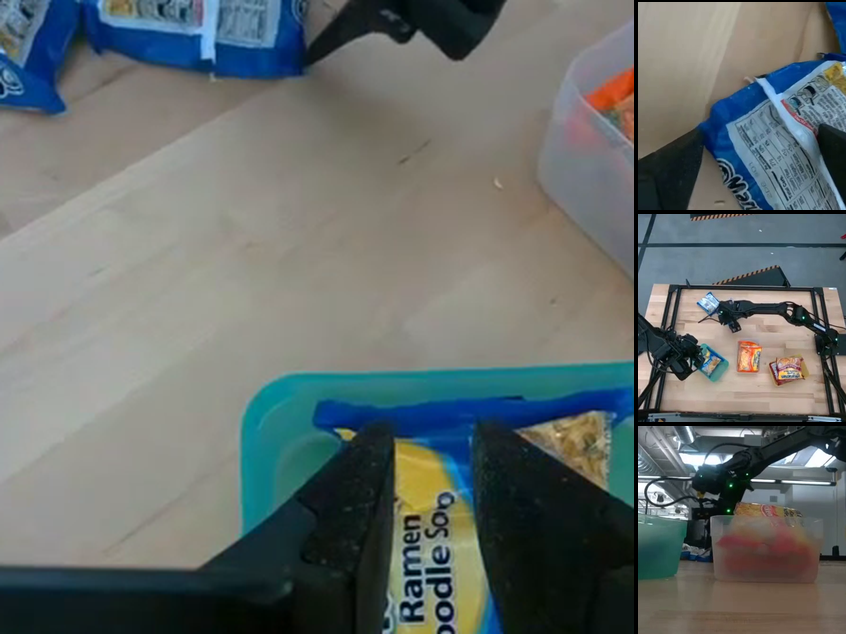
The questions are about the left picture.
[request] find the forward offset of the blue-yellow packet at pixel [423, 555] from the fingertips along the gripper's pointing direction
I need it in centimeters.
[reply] Approx. 7.2 cm.
